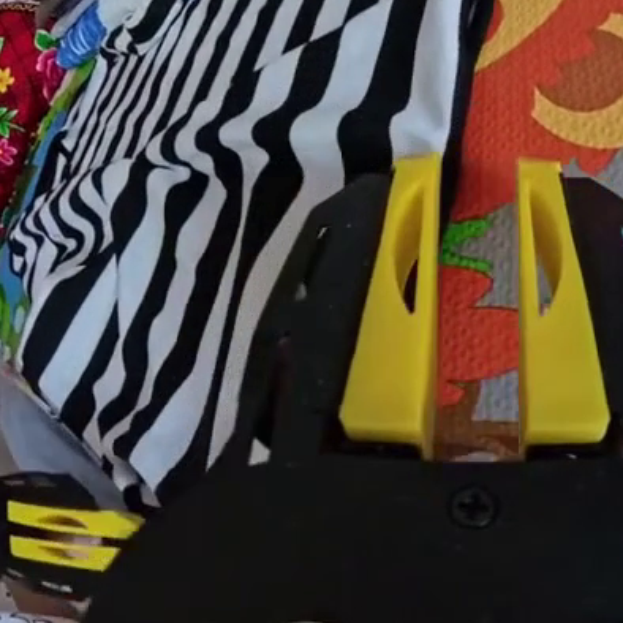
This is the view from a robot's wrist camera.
the surface at (456, 40) to the surface at (558, 57) dist: 7.9 cm
spatial distance the surface at (415, 29) to the surface at (562, 16): 11.6 cm
the surface at (558, 57) distance from viewpoint: 22.5 cm
the surface at (552, 70) distance to camera: 22.7 cm
measured depth of the surface at (415, 29): 29.0 cm
dist the surface at (158, 27) to the surface at (552, 70): 75.8 cm
